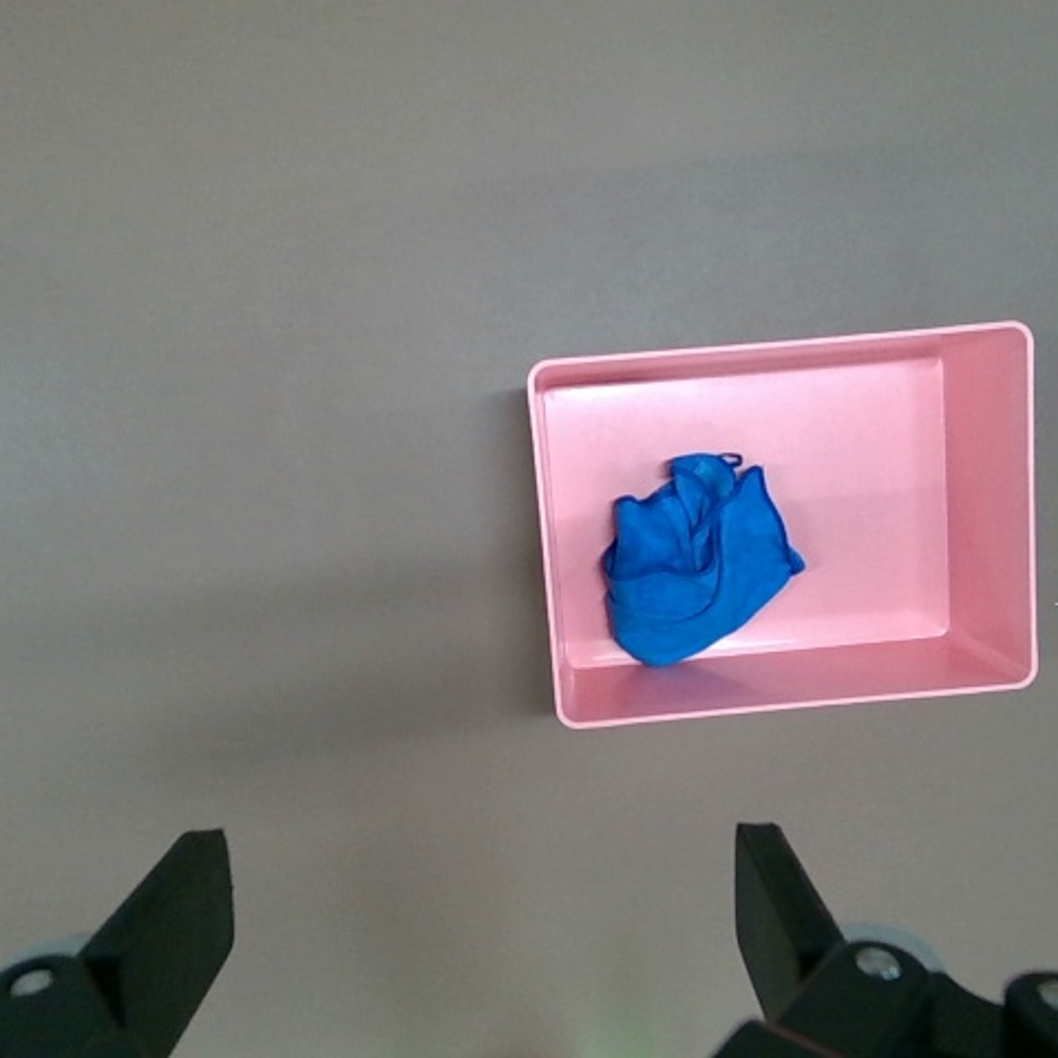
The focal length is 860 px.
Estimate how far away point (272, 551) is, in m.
0.650
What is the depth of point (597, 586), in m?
0.655
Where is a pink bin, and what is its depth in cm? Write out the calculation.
Location: (891, 438)
Endpoints: (544, 546), (1032, 503)
Apparent span = sqrt((1032 - 544)^2 + (546 - 503)^2) = 490 px
Physical span ≈ 33.8 cm
Distance = focal length * physical span / apparent span = 860 * 33.8 / 490 = 59.3 cm
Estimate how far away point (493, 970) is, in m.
0.698
